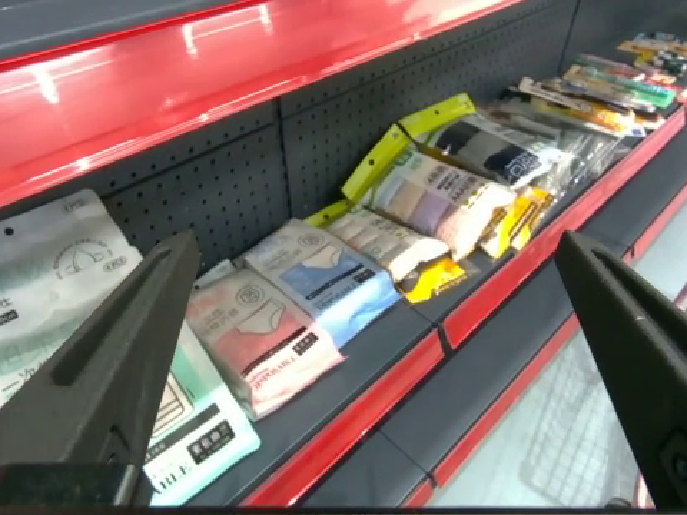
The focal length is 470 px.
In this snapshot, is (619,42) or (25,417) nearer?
(25,417)

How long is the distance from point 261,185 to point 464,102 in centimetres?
40.5

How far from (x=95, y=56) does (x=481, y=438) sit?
960mm

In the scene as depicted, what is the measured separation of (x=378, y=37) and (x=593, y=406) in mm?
1118

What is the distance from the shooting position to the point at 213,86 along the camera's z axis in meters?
0.20

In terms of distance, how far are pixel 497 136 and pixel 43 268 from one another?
645mm

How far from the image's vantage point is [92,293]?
1.673ft

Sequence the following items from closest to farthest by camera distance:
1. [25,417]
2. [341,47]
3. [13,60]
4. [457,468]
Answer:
[25,417] → [13,60] → [341,47] → [457,468]

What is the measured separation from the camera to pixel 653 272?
145.4 centimetres

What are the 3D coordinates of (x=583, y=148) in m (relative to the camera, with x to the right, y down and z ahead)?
(0.424, -0.194, 0.837)

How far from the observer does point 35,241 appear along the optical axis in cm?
50.5

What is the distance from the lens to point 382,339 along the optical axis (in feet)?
1.94

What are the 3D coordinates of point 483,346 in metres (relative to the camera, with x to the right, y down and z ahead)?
(0.311, 0.200, 1.049)

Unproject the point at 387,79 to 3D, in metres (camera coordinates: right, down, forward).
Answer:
(0.073, -0.297, 0.793)

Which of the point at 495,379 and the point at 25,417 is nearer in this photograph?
the point at 25,417

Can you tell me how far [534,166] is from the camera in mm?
694

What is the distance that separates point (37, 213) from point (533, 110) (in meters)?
0.90

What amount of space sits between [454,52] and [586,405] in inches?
33.09

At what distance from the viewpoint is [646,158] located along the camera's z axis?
955 millimetres

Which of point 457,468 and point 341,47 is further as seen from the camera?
point 457,468

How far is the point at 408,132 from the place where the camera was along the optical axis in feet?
2.61

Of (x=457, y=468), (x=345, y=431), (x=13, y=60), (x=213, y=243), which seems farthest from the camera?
(x=457, y=468)

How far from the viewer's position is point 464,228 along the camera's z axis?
2.191 ft
